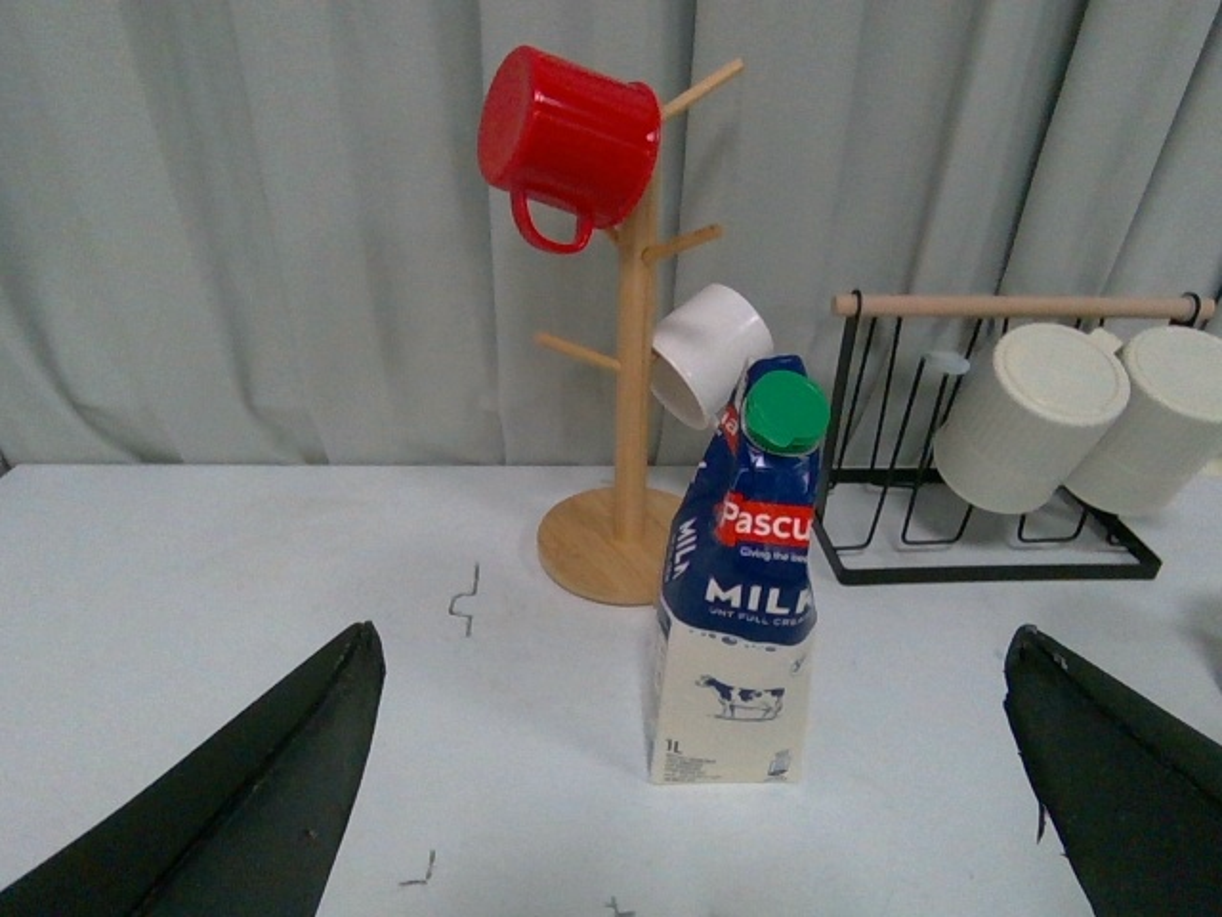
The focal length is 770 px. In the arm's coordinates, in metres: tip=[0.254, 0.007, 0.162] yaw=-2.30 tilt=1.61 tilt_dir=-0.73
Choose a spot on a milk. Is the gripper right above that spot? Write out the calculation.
Milk: at (743, 595)
Spot straight below the gripper: below the image
Gap right in the image ≈ 0.050 m
Gap up in the image ≈ 0.168 m
Image right, in the arm's axes = (cos(yaw), sin(yaw)) = (cos(-2.30), sin(-2.30)) = (-0.666, -0.746)
Image up, in the arm's axes = (-sin(yaw), cos(yaw)) = (0.746, -0.666)
Move = gap right · image right + gap up · image up = 0.050 · (-0.666, -0.746) + 0.168 · (0.746, -0.666) = (0.092, -0.149) m
Target = tip + move = (0.254, 0.007) + (0.092, -0.149) = (0.346, -0.142) m
Length of the move = √(0.092² + (-0.149)²) = 0.175 m
Lined up (within 0.02 m)? 0.175 ≥ 0.02, so no
